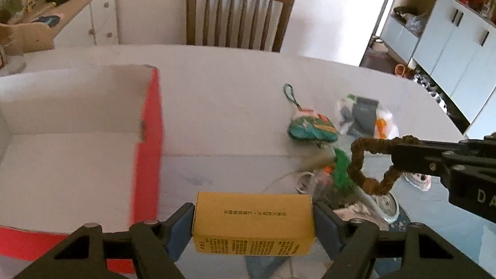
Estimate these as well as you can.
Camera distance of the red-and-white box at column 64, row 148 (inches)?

Roughly 12.3 inches.

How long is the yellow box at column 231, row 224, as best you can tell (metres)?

Roughly 0.063 metres.

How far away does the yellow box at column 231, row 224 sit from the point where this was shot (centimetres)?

Roughly 13.7 centimetres.

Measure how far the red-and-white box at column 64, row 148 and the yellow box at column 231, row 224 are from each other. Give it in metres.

Roughly 0.310 metres.

